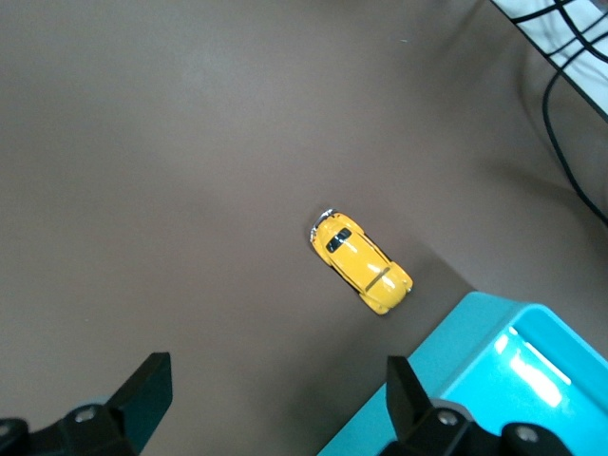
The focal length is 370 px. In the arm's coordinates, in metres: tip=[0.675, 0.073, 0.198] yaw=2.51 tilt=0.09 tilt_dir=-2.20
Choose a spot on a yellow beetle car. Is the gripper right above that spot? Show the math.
Yellow beetle car: pixel (338, 239)
Spot straight below the gripper: (293, 284)
Gap right in the image: about 0.041 m
Gap up in the image: about 0.045 m
Image right, in the arm's axes = (cos(yaw), sin(yaw)) = (cos(2.51), sin(2.51)) = (-0.807, 0.590)
Image up, in the arm's axes = (-sin(yaw), cos(yaw)) = (-0.590, -0.807)
Move = gap right * image right + gap up * image up = 0.041 * (-0.807, 0.590) + 0.045 * (-0.590, -0.807) = (-0.060, -0.012) m
Goal = tip + move = (0.675, 0.073) + (-0.060, -0.012) = (0.615, 0.061) m
Length of the move = sqrt((-0.060)^2 + (-0.012)^2) = 0.061 m
Lined up (within 0.02 m)? 0.061 >= 0.02, so no
